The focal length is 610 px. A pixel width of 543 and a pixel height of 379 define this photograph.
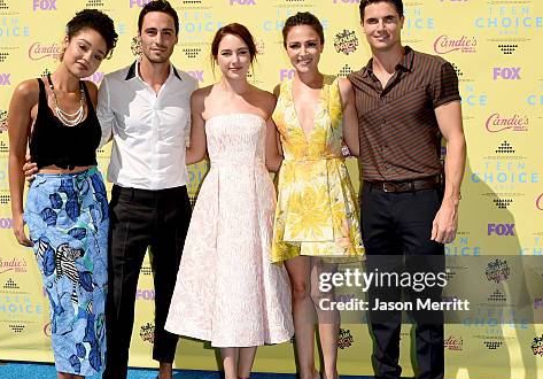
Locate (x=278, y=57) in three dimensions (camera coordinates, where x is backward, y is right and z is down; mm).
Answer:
(-4144, 45, -885)

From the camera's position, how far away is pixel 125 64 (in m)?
4.25

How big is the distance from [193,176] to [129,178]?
39.6 inches

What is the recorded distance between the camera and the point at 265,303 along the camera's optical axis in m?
3.23

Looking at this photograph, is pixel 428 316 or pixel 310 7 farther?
pixel 310 7

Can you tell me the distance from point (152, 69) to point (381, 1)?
126cm

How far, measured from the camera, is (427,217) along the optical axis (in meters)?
3.22

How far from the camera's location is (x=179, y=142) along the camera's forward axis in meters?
3.36

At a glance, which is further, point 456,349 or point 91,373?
point 456,349

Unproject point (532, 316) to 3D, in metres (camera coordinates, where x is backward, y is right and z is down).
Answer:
(-4.16, 1.75, 0.85)

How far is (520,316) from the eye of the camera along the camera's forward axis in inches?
164

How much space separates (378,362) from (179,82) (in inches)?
82.6

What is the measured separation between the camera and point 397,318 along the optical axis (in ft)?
11.4

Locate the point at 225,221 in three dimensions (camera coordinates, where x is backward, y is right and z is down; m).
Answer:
(-3.19, -0.24, 0.17)

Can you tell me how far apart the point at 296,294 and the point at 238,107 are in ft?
3.51

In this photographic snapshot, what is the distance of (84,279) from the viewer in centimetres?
303

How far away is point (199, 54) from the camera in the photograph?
419cm

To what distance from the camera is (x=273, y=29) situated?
4.12 metres

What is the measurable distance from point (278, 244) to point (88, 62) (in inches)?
52.3

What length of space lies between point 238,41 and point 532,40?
2.01 m

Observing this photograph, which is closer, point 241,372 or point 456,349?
point 241,372
